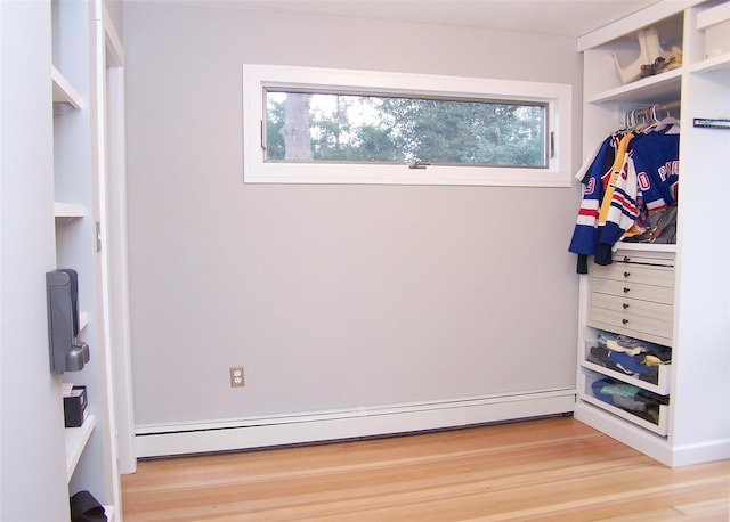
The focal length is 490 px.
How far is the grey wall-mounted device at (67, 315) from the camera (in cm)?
91.7
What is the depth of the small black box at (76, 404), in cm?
146.3
